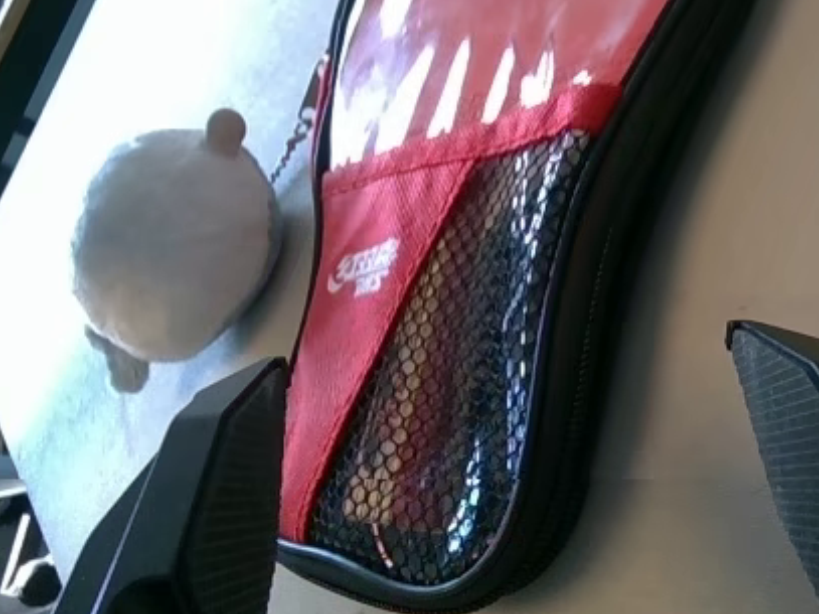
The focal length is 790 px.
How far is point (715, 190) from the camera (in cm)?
18.4
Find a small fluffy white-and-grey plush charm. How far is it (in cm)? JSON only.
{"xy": [178, 226], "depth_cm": 28.1}
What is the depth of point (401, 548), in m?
0.19
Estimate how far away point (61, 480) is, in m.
0.38
